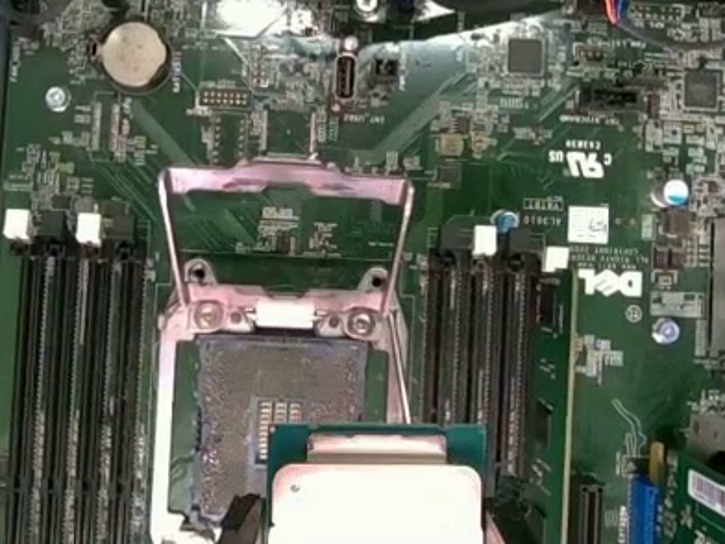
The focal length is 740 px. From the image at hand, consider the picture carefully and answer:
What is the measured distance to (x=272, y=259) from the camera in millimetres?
229

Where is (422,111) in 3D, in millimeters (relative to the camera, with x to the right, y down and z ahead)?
(19, -51, 231)

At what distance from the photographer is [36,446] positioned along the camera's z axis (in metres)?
0.223

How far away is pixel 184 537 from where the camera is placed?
227 millimetres

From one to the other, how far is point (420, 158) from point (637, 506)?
0.418 feet

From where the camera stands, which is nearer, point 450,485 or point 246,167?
point 450,485

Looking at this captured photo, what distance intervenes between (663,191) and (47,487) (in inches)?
8.27

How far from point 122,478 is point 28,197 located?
9.1 centimetres

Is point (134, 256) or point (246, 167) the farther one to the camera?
point (134, 256)

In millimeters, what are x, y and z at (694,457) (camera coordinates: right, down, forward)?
(93, 52, 213)

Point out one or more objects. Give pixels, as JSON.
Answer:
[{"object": "socket", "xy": [269, 415]}]

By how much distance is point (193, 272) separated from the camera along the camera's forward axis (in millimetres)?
228

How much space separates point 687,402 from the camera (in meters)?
0.241

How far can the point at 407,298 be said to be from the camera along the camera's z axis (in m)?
0.232

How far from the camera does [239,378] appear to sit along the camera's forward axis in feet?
0.742

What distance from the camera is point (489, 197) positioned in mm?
234

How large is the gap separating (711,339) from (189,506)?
17.3 centimetres

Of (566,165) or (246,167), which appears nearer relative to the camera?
(246,167)
